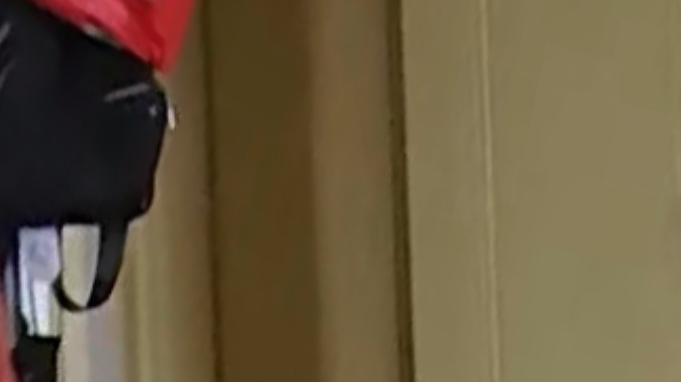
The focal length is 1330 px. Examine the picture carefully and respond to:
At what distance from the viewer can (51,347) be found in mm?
1585

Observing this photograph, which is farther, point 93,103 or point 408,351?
point 408,351

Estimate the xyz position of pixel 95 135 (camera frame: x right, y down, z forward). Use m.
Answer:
(-0.254, -0.058, 1.403)

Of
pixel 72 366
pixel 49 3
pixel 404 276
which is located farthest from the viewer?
pixel 404 276

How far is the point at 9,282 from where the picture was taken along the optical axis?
1.516m

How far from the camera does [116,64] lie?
1.353m

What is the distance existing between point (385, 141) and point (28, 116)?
1.167 meters

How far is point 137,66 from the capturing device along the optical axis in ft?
4.447

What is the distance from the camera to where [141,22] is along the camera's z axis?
1.346m

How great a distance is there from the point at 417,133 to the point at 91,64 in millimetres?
1292

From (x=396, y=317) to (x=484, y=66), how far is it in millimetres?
512

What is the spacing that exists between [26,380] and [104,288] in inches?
5.82

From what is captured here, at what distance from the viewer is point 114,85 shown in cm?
137.6

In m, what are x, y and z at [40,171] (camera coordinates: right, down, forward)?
(-0.314, -0.021, 1.418)

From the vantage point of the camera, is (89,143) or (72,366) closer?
(89,143)

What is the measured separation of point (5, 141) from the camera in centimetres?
140.2

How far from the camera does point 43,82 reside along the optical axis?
1.365m

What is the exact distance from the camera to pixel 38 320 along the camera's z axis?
1.578 meters

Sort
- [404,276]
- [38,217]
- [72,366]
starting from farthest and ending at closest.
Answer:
[404,276]
[72,366]
[38,217]

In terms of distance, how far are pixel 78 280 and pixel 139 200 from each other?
12.90 inches

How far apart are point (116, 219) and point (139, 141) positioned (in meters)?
0.139

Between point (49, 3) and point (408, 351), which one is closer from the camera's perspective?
point (49, 3)

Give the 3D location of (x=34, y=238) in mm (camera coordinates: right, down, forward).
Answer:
(-336, 53, 1489)
